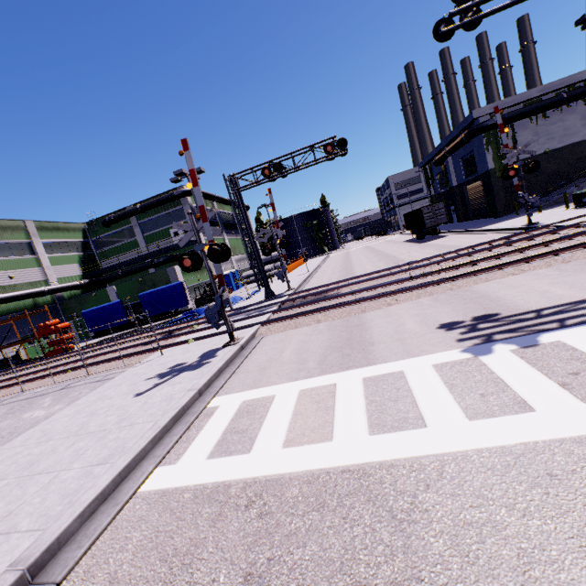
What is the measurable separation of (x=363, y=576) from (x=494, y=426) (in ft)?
8.21

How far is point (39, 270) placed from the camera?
33.8 meters

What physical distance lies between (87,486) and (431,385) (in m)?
6.02

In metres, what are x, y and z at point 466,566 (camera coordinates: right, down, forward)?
(1.47, 2.31, 2.48)

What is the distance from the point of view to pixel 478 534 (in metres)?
2.69

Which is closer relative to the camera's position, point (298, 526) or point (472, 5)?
point (298, 526)

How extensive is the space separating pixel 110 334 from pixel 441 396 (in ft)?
115

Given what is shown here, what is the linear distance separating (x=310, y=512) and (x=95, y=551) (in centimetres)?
289

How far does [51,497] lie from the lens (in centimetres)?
479

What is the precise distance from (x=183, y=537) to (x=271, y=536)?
1183 mm

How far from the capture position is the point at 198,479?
457 cm

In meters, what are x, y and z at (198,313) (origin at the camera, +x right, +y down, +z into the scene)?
(-7.59, 1.65, 23.45)

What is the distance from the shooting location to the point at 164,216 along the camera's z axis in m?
39.2

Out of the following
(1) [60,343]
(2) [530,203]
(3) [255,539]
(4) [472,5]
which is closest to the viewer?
(3) [255,539]

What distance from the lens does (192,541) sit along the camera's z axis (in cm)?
350

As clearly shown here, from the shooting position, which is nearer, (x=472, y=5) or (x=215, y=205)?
(x=472, y=5)

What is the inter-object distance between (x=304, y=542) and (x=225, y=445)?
254 centimetres

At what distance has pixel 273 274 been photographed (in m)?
45.3

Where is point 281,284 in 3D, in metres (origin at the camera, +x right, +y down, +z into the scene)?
(-1.13, -0.86, 29.03)

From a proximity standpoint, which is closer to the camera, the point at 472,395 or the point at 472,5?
the point at 472,395

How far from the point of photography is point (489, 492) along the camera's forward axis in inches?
119

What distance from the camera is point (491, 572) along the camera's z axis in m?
2.39

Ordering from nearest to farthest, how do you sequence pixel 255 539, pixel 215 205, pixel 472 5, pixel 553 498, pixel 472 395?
pixel 553 498 → pixel 255 539 → pixel 472 395 → pixel 472 5 → pixel 215 205
